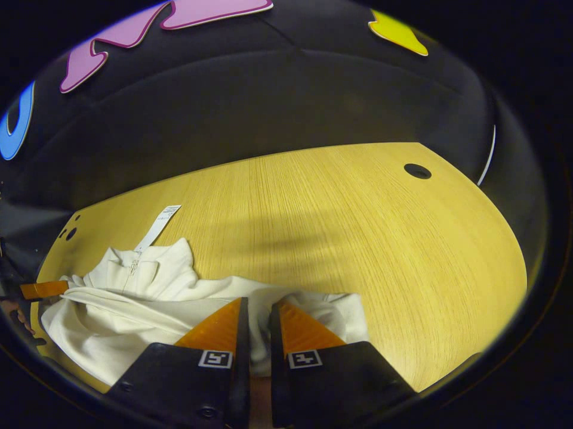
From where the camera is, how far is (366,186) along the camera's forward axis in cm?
26.9

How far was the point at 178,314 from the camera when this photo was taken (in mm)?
130

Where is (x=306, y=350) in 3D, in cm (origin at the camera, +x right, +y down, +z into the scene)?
(1.3, 7.6, 7.2)

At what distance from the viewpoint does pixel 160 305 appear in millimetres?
137

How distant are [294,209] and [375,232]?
0.353 feet

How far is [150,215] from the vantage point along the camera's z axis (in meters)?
0.276

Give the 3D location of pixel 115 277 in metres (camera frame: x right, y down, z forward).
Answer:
(-0.224, 0.096, 0.165)

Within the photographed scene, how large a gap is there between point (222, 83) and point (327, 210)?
0.886 feet

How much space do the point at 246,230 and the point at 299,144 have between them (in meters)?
0.245

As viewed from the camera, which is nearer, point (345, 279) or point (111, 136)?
point (345, 279)

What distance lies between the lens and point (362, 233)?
20.5 centimetres

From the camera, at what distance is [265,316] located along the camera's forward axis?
4.61 inches

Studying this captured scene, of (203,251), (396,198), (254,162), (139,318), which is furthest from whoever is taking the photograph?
(254,162)

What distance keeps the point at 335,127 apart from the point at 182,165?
12.82 inches

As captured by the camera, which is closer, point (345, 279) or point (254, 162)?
point (345, 279)

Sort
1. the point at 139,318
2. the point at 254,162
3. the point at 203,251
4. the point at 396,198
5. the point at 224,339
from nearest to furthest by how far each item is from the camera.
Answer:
the point at 224,339 < the point at 139,318 < the point at 203,251 < the point at 396,198 < the point at 254,162

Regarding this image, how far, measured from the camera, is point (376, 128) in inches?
14.05

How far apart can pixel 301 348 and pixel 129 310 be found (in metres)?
0.180

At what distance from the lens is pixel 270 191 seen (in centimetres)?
28.5

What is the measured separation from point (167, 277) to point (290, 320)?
0.492ft

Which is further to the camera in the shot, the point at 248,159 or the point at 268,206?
the point at 248,159

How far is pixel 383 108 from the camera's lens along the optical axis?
30.6 centimetres

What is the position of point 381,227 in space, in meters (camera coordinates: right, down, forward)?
(0.114, 0.016, 0.207)
